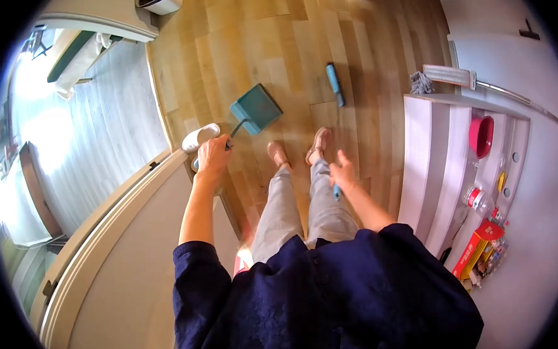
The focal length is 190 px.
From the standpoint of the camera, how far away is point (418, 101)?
92.3cm

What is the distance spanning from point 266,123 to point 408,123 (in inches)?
39.38

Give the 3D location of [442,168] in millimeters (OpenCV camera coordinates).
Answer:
(1184, -52, 1026)

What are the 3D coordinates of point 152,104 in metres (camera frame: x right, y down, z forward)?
(-0.841, -0.459, 1.015)

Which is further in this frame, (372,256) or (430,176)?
(430,176)

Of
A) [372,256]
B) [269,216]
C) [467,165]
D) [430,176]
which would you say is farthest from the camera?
[430,176]

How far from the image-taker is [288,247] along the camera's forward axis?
464mm

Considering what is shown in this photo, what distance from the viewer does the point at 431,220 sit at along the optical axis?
47.99 inches

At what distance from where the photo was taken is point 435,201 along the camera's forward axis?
3.778 ft

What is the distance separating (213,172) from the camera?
0.41 meters

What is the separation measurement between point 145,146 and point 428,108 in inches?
74.28

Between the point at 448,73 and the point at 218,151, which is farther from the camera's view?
the point at 448,73

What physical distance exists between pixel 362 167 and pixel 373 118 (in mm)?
354

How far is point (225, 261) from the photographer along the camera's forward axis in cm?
106.9

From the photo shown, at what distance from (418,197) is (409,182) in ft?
0.51

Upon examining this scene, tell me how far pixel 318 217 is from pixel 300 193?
771 mm

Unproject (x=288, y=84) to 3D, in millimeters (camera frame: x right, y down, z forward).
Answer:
(54, -524, 1044)

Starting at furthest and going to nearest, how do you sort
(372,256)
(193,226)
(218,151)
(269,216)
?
(269,216) → (218,151) → (193,226) → (372,256)

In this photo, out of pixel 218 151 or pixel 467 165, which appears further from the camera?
pixel 467 165

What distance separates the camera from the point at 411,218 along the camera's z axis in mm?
1322

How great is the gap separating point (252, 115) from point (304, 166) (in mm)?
498

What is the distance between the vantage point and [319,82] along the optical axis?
1.04m

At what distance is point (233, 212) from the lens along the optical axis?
4.388ft
